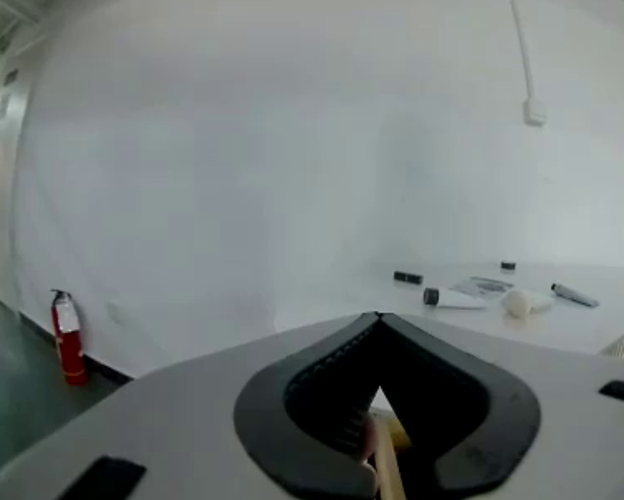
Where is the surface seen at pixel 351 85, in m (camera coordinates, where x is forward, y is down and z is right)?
(0.735, -0.566, 0.116)

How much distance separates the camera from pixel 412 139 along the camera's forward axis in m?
0.72

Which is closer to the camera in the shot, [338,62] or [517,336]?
[517,336]

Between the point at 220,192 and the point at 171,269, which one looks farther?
the point at 171,269

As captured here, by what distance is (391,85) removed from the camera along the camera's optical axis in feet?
2.31

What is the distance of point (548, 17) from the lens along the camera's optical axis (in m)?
0.47

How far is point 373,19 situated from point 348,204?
73.6 cm

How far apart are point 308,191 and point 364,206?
194mm

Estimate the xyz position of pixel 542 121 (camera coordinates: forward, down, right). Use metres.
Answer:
(0.581, -0.440, 0.833)

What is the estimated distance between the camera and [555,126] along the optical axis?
585 mm

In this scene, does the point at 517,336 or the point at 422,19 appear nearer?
the point at 517,336

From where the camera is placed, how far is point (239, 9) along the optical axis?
0.78 meters

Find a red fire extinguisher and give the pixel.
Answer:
[67,335]

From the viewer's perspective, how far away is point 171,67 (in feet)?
2.88

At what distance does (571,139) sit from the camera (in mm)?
575

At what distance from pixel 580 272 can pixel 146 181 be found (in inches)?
63.48

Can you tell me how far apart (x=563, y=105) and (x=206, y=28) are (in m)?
1.58

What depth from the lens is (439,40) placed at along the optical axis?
63.2cm
